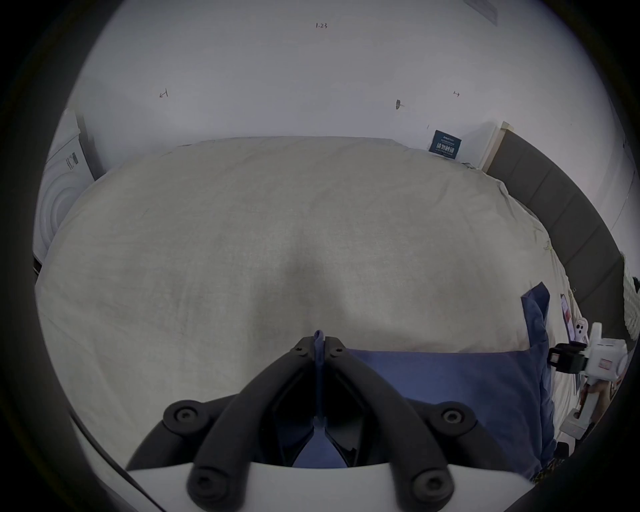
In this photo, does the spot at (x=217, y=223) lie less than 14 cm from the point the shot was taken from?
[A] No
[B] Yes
A
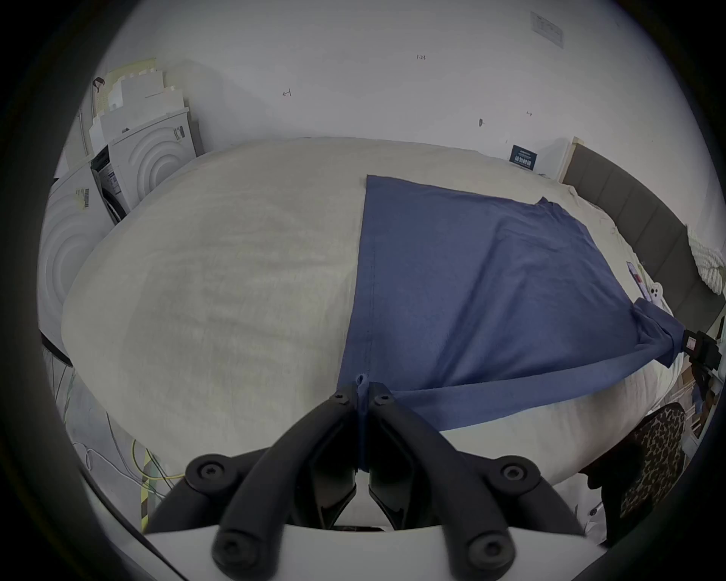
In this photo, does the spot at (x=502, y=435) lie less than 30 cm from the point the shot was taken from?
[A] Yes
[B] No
A
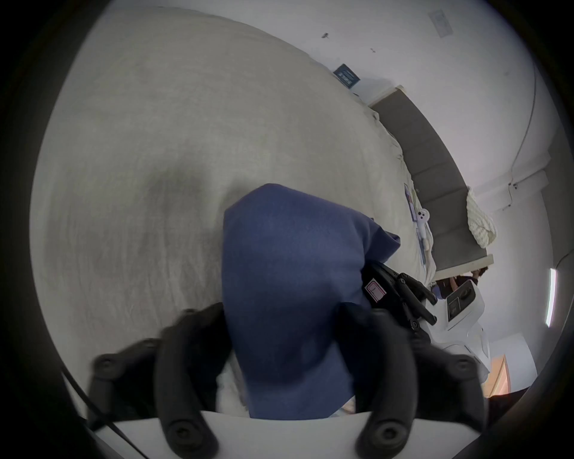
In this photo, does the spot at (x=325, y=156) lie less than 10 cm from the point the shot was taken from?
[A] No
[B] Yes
A
